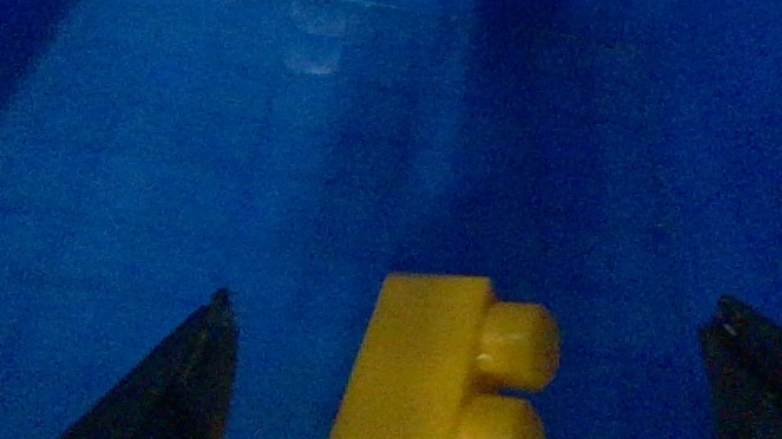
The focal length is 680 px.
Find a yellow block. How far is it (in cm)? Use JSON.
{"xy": [441, 391], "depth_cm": 18.8}
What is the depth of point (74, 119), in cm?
29.5
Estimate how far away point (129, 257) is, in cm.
25.6
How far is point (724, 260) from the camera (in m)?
0.26
